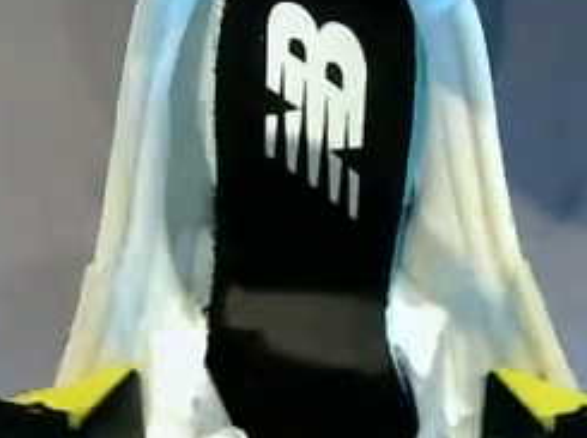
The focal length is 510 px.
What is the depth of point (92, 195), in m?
0.180
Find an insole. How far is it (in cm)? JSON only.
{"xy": [317, 27], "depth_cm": 12.8}
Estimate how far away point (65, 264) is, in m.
0.187
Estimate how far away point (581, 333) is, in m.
0.219
